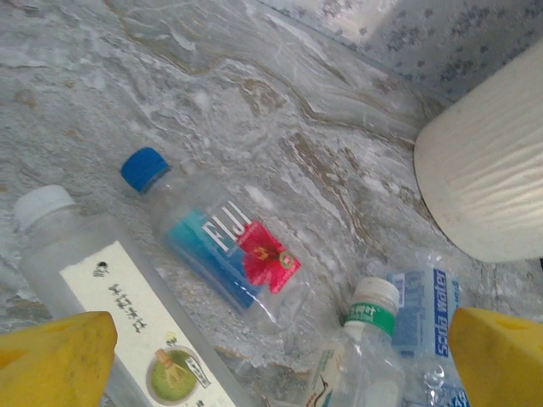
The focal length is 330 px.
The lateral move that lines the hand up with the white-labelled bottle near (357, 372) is 6 cm to the right.
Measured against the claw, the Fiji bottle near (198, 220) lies left.
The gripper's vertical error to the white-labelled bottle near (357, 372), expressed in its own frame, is 15 cm down.
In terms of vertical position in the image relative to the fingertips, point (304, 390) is further down.
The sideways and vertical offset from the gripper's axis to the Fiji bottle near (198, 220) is 5 cm to the left and 3 cm down.
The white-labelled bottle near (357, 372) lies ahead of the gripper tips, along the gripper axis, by 10 cm.
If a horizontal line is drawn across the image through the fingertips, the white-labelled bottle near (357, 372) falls below it.
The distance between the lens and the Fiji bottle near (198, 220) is 22 cm.
